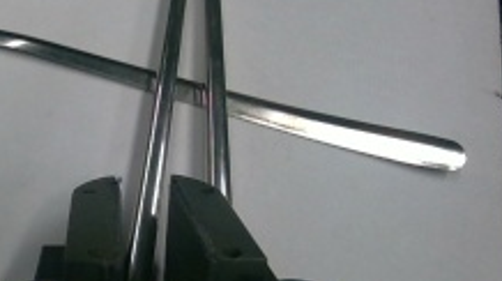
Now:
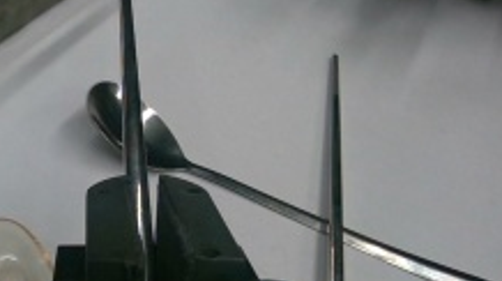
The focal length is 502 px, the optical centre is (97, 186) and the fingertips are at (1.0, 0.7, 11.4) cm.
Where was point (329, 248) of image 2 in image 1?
[208, 125]
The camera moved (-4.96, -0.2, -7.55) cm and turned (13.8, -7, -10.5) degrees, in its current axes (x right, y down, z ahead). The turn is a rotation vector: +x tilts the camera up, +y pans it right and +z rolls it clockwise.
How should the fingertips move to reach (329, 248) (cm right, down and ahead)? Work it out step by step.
Same point in image 1: (208, 125)
Lens distortion: small
With the camera's turn undone = (208, 125) rotated by (-13.8, 7, 10.5) degrees = (274, 274)
Shift in x = 274 - 329 = -55 px
Pixels from centre = 274 - 97 = 177 px
Depth = (focal length * move right - pixels from centre * move ahead) / shift = (502 * (-4.96) - 177 * (-7.55)) / (-55) = (-2489.92 - (-1336.35)) / (-55) = -1153.57 / (-55) = 21.0 cm
Right of the camera = (x - centre x) * depth / focal length = (329 - 97) * 21.0 / 502 = 9.7 cm
Down from the camera = (y - centre y) * depth / focal length = (248 - 186) * 21.0 / 502 = 2.6 cm
Offset = (right, down, depth) - fingertips = (9.7, 2.6, 21.0) - (1.0, 0.7, 11.4) = (8.7, 1.9, 9.6) cm
Would closing now pinch that exact spot? no
